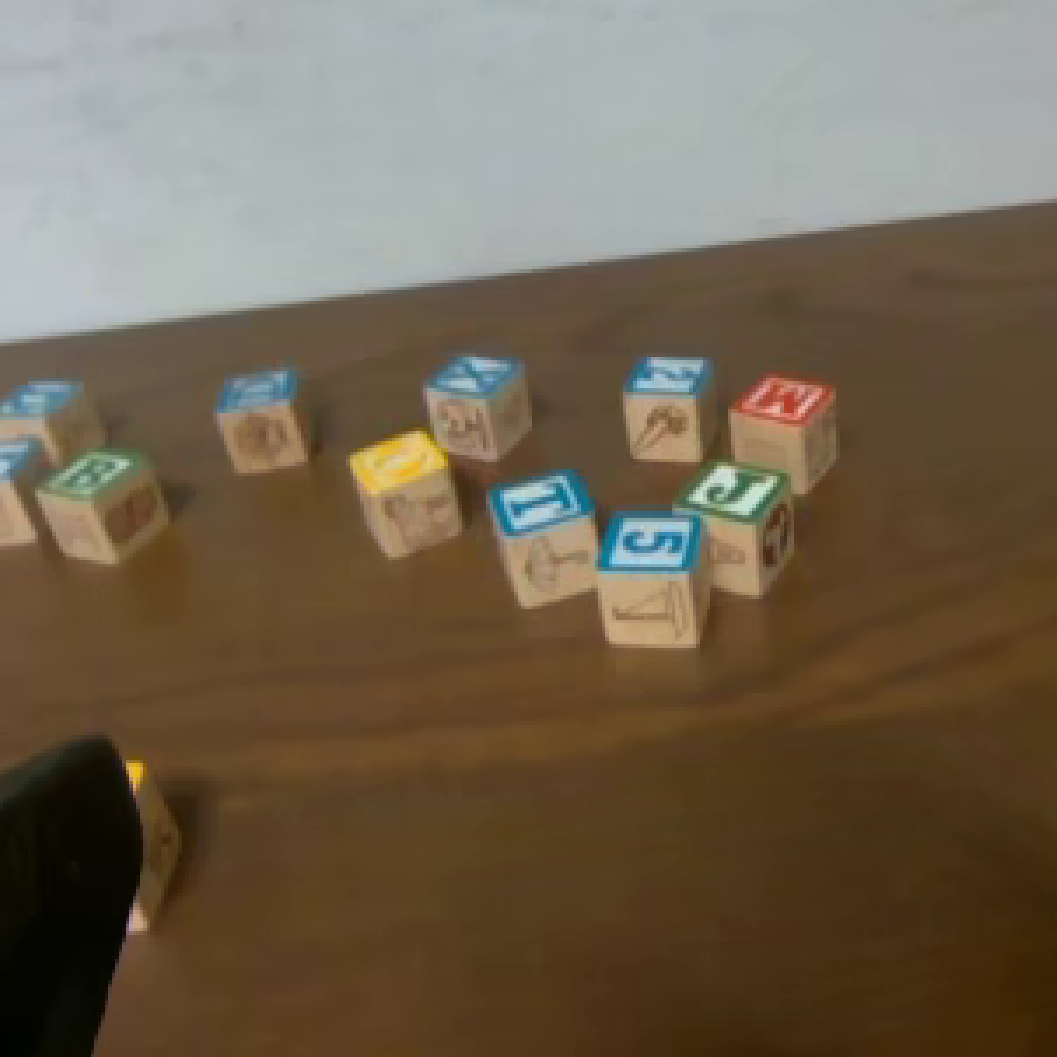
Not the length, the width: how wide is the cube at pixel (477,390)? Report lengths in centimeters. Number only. 4.0
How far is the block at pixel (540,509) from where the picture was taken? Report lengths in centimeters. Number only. 37.3
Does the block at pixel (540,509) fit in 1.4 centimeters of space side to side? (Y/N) N
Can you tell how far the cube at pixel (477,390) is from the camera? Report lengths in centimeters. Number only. 44.4
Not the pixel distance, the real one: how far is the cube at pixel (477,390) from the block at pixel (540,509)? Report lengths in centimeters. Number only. 8.9
